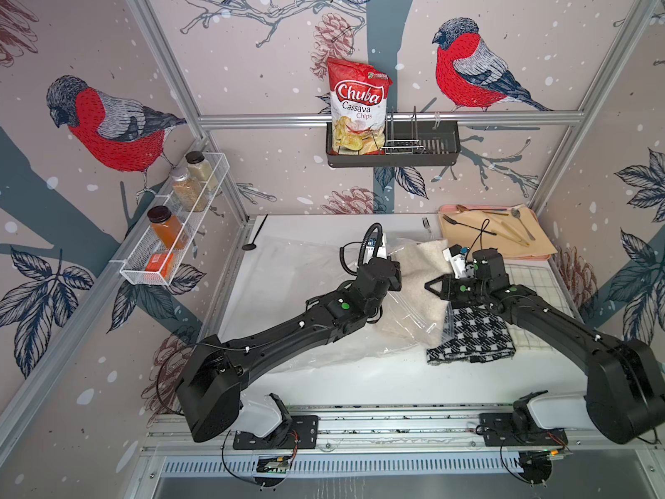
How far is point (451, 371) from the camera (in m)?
0.84
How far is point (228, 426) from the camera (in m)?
0.45
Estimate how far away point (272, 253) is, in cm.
110.5
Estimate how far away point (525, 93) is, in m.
0.93
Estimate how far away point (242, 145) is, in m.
1.04
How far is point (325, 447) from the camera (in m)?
0.73
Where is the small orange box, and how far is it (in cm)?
(159, 262), 68.4 cm
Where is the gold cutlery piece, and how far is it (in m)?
(508, 228), 1.185 m
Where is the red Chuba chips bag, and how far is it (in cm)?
(358, 90), 79.5 cm
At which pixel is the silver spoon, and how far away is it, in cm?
(516, 213), 121.8 cm
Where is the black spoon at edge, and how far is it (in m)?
(252, 246), 1.134 m
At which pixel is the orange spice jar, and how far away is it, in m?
(168, 226), 0.675 m
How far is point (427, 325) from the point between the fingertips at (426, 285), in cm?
12.9
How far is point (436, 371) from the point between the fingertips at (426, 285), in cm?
24.0
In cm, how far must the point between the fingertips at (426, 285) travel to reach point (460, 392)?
30.5
